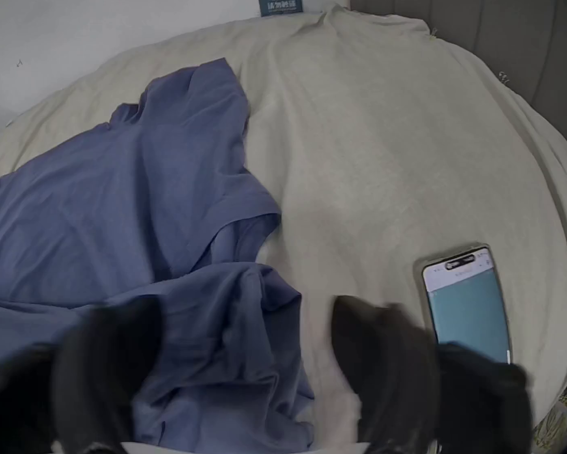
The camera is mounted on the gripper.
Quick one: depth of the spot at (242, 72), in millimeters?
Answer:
283
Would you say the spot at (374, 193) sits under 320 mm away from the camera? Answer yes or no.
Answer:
Yes.
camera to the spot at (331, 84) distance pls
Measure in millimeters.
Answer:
251
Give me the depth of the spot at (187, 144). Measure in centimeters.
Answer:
20.7
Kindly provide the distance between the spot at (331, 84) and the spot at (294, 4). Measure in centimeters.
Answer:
78.7
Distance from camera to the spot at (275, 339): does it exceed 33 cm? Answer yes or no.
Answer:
No.
